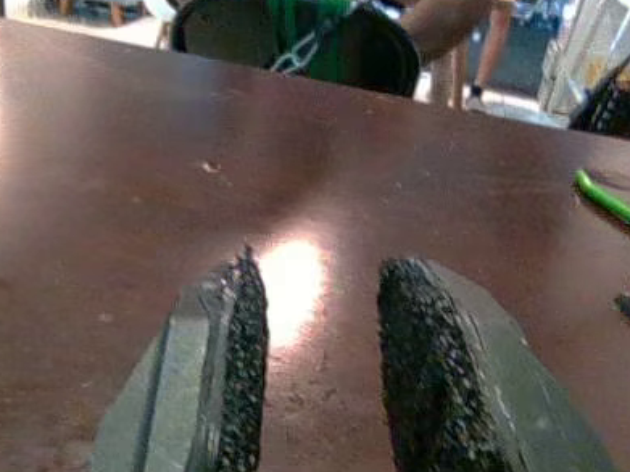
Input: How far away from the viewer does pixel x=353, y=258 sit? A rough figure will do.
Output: ~15 in
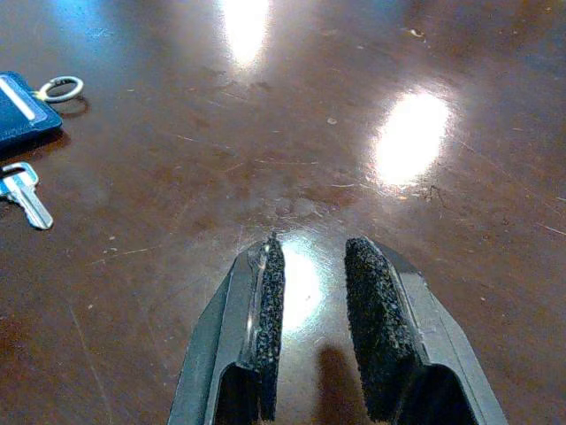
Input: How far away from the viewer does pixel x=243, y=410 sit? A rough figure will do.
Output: ~3 in
